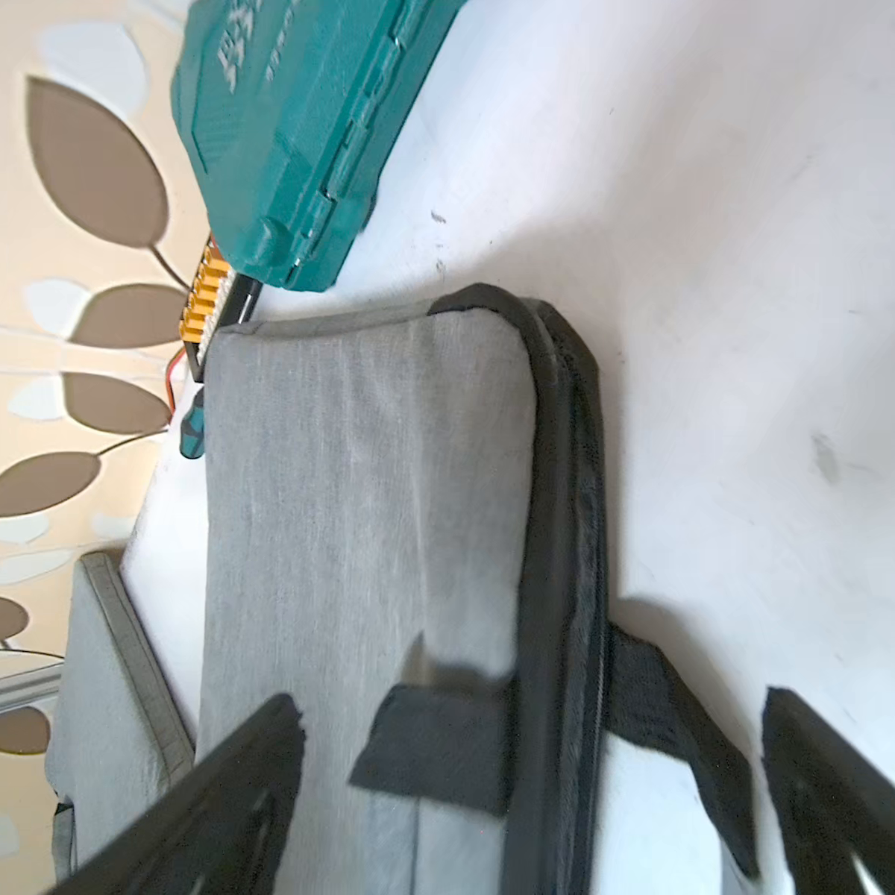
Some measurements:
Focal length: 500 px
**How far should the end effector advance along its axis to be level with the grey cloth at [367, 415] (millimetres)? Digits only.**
148

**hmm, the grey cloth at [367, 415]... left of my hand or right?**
left

